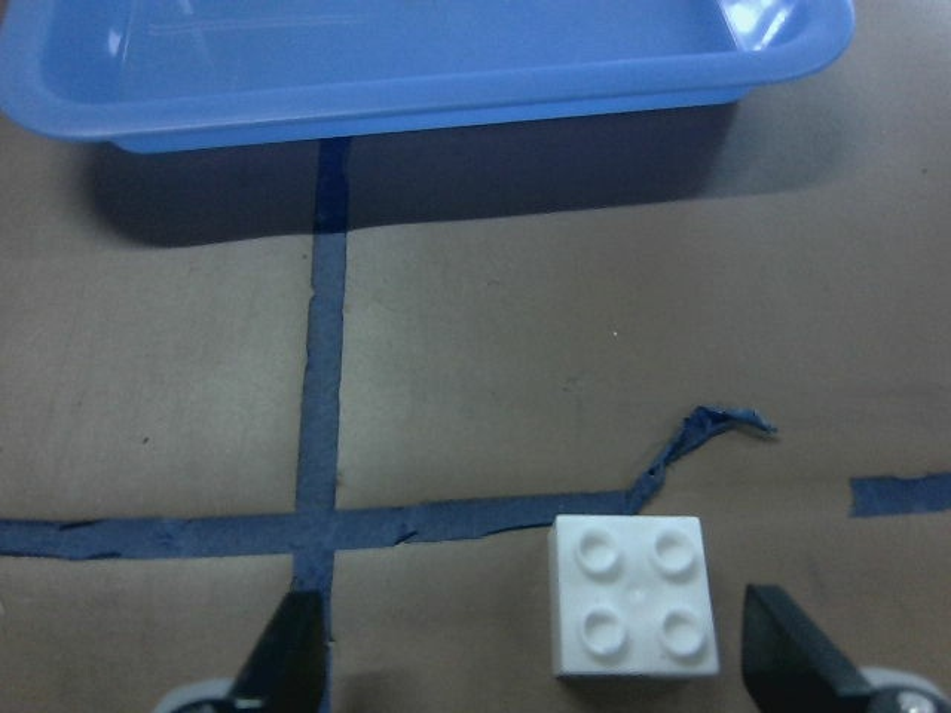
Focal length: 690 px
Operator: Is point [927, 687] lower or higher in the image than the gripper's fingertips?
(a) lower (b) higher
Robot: a
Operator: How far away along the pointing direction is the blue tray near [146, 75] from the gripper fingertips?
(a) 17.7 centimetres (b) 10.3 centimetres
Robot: b
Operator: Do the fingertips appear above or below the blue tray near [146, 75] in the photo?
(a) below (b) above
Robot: a
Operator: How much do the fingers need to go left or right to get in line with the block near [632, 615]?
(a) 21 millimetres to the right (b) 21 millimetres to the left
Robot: a
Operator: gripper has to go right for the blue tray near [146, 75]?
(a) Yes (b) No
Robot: b
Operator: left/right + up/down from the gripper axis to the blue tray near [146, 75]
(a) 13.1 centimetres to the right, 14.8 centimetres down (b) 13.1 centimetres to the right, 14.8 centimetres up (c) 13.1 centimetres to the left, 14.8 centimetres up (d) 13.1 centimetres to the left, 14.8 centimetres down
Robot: c
